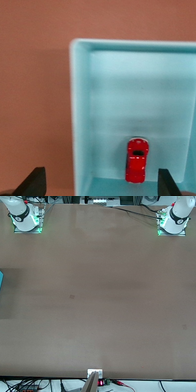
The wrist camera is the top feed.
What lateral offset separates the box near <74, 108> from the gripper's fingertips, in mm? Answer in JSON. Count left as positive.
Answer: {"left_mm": 57}
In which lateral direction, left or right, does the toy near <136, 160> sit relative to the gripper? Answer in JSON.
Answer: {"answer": "right"}
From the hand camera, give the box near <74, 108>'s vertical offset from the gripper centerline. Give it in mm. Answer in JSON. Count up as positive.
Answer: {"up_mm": 34}
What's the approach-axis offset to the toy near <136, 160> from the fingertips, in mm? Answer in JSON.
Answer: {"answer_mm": 231}
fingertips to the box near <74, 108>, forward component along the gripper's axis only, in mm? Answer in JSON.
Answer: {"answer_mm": 163}
